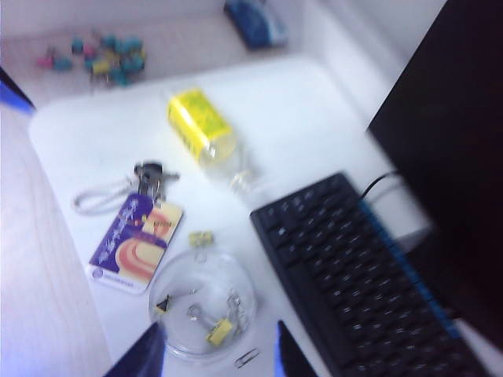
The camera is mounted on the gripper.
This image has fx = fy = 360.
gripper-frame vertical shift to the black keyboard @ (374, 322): down by 241 millimetres
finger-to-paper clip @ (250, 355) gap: 307 millimetres
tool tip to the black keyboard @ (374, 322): 335 millimetres
